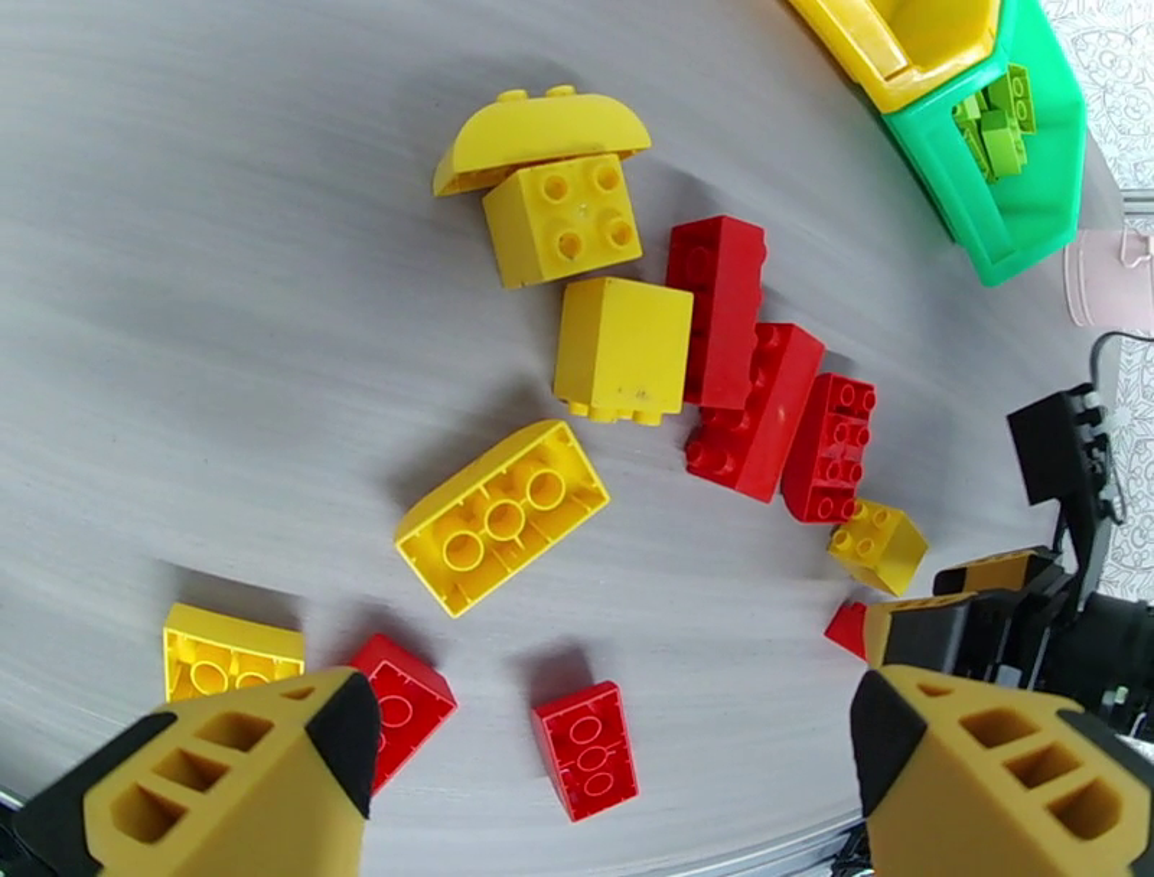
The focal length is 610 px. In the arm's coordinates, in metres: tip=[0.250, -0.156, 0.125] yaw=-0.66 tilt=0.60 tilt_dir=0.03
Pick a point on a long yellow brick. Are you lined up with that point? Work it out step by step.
Long yellow brick: at (502, 517)
Where the gripper would land, going straight down: (448, 554)
Error right in the image ≈ 0.018 m
Error up in the image ≈ 0.009 m
Image right, in the arm's axes = (cos(yaw), sin(yaw)) = (cos(-0.66), sin(-0.66)) = (0.790, -0.613)
Image up, in the arm's axes = (-sin(yaw), cos(yaw)) = (0.613, 0.790)
Move = error right × image right + error up × image up = 0.018 × (0.790, -0.613) + 0.009 × (0.613, 0.790) = (0.020, -0.004) m
Goal = tip + move = (0.250, -0.156) + (0.020, -0.004) = (0.270, -0.160) m
Distance to move = √(0.020² + (-0.004)²) = 0.02040 m
Lined up (within 0.02 m)? 0.02040 ≥ 0.02, so no
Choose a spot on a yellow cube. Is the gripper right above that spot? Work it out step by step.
Yellow cube: at (622, 348)
Where the gripper would land, going straight down: (448, 554)
Error right in the image ≈ 0.051 m
Error up in the image ≈ 0.061 m
Image right, in the arm's axes = (cos(yaw), sin(yaw)) = (cos(-0.66), sin(-0.66)) = (0.790, -0.613)
Image up, in the arm's axes = (-sin(yaw), cos(yaw)) = (0.613, 0.790)
Move = error right × image right + error up × image up = 0.051 × (0.790, -0.613) + 0.061 × (0.613, 0.790) = (0.078, 0.017) m
Goal = tip + move = (0.250, -0.156) + (0.078, 0.017) = (0.328, -0.139) m
Distance to move = √(0.078² + 0.017²) = 0.080 m
Lined up (within 0.02 m)? 0.080 ≥ 0.02, so no
